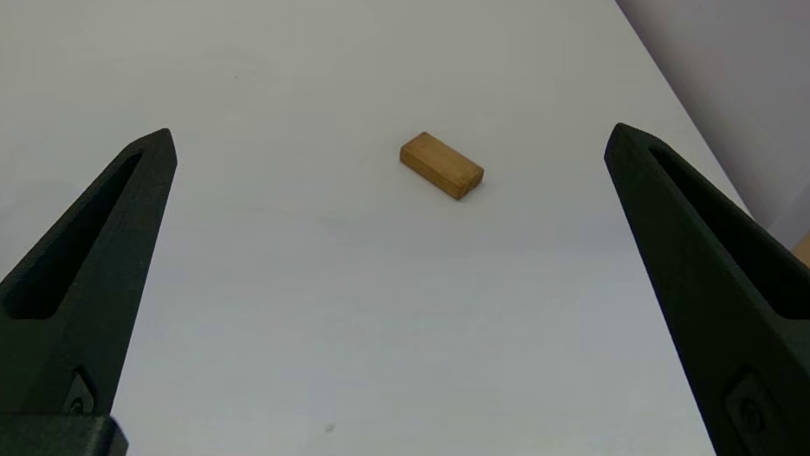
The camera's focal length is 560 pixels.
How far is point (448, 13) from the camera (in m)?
0.59
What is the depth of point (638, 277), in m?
0.34
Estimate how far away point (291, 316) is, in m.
0.32
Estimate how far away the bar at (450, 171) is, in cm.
41.2
